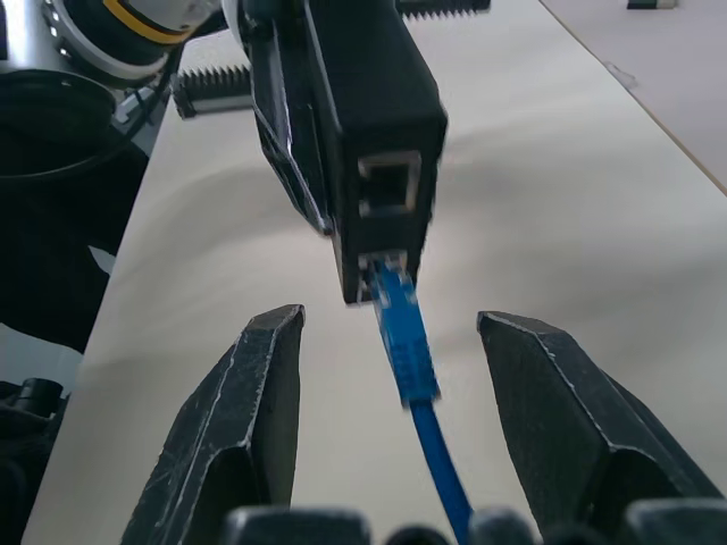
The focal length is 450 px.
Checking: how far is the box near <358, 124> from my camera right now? Roughly 7.9 cm.
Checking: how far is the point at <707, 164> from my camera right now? Roughly 24.6 cm.
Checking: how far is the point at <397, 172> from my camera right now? Roughly 8.6 cm.
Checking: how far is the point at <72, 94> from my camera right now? Roughly 23.6 cm.
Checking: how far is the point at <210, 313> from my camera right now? Roughly 26.9 cm.
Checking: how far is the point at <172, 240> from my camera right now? Roughly 32.6 cm.
